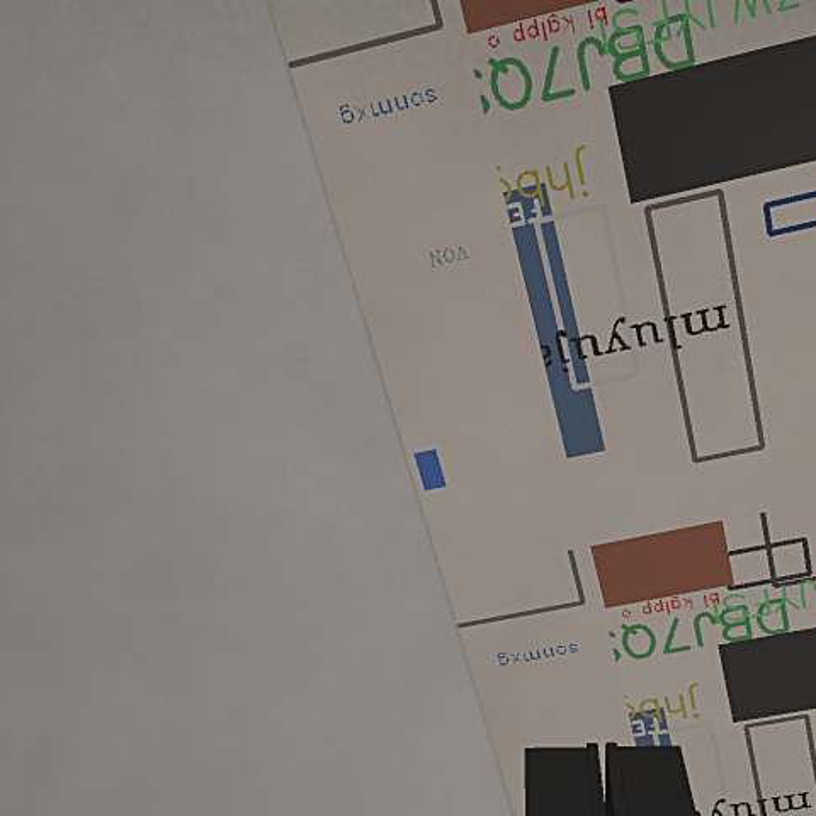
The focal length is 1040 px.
> how far forward must the claw go to be level with the spot at pixel (544,631)
Measure in meters.
Approx. 0.086m
> how far forward must the claw go to be level with the sheet of paper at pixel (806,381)
Measure in meters.
Approx. 0.082m
> how far forward must the claw go to be level with the spot at pixel (487,38)
Measure in meters.
Approx. 0.080m
